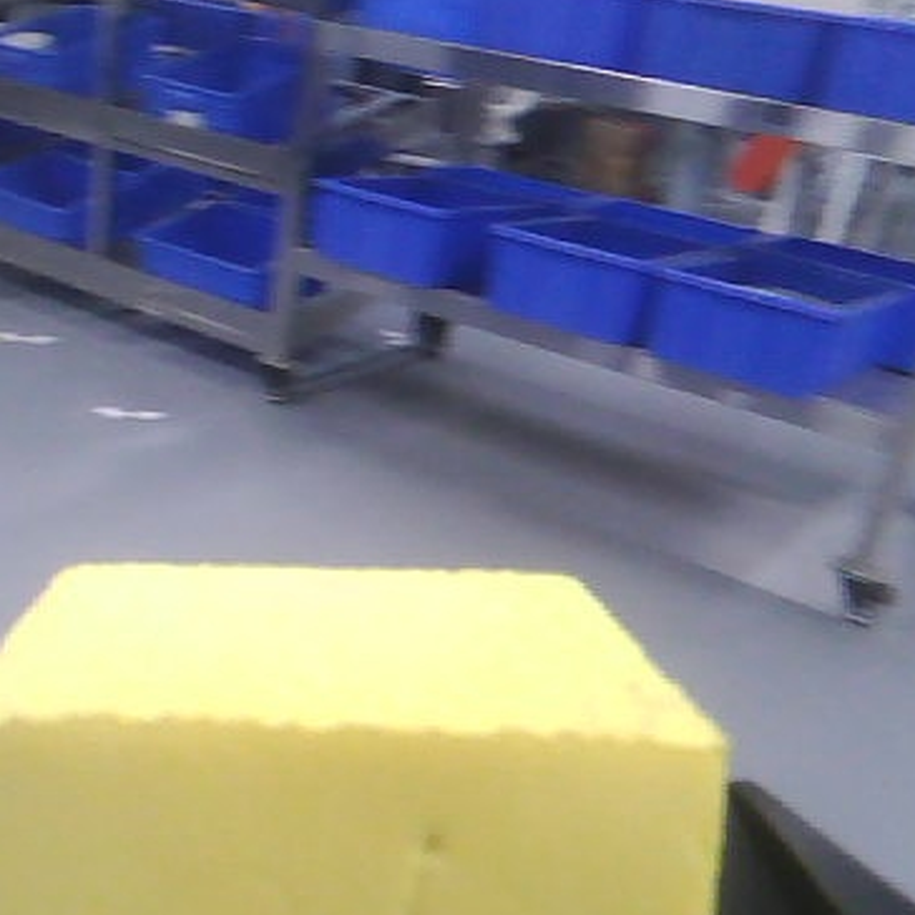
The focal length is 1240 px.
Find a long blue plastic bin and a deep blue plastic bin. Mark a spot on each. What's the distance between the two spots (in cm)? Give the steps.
Long blue plastic bin: at (574, 272), depth ≈ 240.8 cm
Deep blue plastic bin: at (747, 46), depth ≈ 224.4 cm
Difference across the image ≈ 45.9 cm
Depth difference = 240.8 - 224.4 = 16.4 cm
Distance = √(difference across the image² + depth difference²) = √(45.9² + 16.4²) = 48.7 cm
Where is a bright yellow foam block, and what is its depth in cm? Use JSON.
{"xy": [328, 860], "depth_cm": 8.3}
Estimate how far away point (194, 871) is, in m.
0.08
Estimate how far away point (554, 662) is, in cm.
9.3
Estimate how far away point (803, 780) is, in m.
1.82
